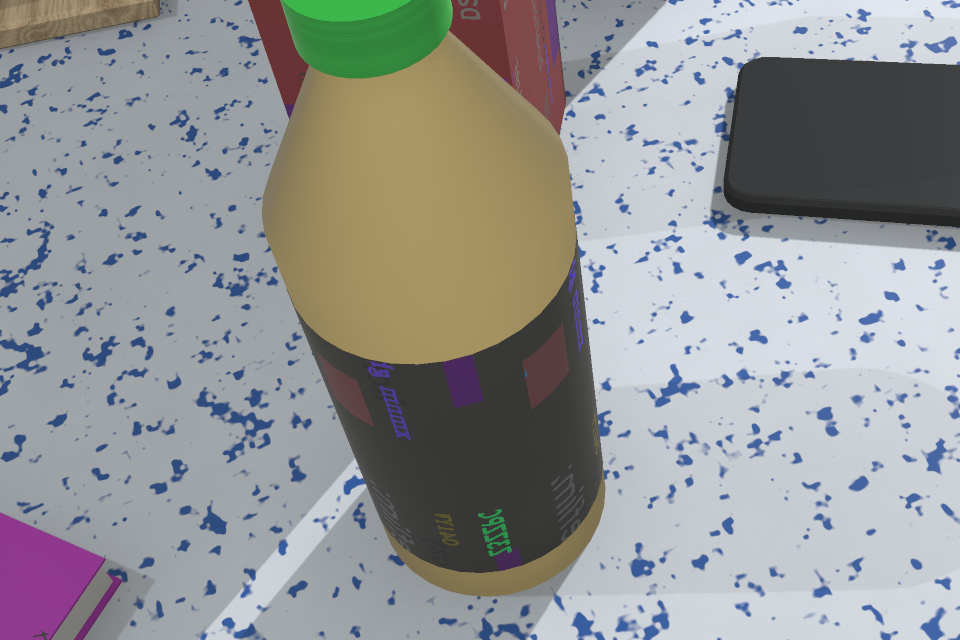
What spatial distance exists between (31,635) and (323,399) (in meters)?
0.109

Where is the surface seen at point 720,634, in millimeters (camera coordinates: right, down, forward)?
(64, 83, 343)

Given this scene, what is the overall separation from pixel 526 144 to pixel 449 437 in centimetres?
7.2

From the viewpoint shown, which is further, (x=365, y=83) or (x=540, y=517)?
(x=540, y=517)

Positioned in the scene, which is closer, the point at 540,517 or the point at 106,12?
the point at 540,517

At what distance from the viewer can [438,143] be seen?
0.796ft

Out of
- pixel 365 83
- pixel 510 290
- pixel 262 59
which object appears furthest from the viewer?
pixel 262 59

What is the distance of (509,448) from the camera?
301 mm

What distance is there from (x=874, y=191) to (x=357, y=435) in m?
0.201

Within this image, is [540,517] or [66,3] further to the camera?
[66,3]

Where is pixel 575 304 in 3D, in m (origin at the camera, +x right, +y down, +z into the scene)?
(0.021, -0.003, 0.290)

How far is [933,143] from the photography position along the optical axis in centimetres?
42.6

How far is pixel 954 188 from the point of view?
413 mm

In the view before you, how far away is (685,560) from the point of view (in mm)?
357

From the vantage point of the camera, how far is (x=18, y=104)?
1.682 feet

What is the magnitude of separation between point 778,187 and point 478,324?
19.3 centimetres

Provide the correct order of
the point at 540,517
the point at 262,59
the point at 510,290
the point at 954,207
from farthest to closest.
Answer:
1. the point at 262,59
2. the point at 954,207
3. the point at 540,517
4. the point at 510,290

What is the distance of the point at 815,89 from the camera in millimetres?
448

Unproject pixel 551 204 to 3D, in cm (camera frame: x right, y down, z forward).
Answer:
(1.4, -2.3, 26.2)

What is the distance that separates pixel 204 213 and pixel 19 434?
102 millimetres

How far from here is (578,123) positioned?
465 millimetres

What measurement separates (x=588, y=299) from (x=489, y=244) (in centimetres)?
16.7

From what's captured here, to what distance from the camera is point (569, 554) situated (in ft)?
1.171
